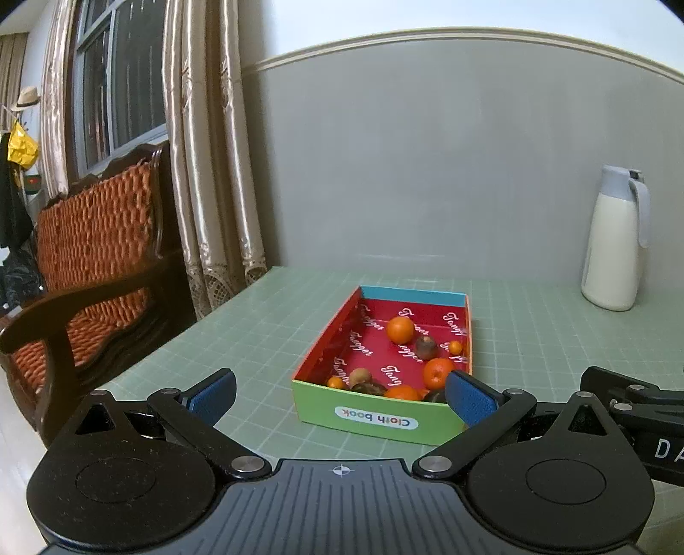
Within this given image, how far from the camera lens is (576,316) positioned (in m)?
0.45

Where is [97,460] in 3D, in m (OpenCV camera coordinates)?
(-0.054, 0.037, 0.048)

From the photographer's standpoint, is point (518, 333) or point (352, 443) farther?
point (518, 333)

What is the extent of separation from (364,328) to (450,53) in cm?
58.5

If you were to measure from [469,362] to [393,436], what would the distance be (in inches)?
4.56

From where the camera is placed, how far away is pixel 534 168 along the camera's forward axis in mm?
527

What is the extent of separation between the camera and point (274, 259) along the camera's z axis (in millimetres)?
864

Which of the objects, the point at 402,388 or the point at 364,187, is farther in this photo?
the point at 364,187

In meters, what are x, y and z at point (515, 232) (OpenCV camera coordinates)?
(0.369, -0.129, 0.594)

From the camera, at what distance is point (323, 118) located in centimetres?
65.9

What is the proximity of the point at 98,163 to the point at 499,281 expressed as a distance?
6.330 ft

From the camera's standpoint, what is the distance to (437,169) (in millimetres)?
613

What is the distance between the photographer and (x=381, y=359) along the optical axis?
0.41m

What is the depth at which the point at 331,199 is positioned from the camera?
73.4 cm

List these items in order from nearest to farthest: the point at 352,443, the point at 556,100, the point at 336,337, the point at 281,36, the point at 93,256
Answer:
the point at 352,443 < the point at 336,337 < the point at 556,100 < the point at 281,36 < the point at 93,256

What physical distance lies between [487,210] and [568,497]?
65.6cm

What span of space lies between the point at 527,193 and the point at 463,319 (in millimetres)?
332

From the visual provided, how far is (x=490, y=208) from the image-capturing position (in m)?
0.60

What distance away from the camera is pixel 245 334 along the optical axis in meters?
0.49

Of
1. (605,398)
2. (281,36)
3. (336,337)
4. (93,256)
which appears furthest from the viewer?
(93,256)

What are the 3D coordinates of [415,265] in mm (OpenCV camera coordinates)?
(170, -65, 715)

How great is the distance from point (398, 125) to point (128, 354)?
857mm

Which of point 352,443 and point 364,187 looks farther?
point 364,187
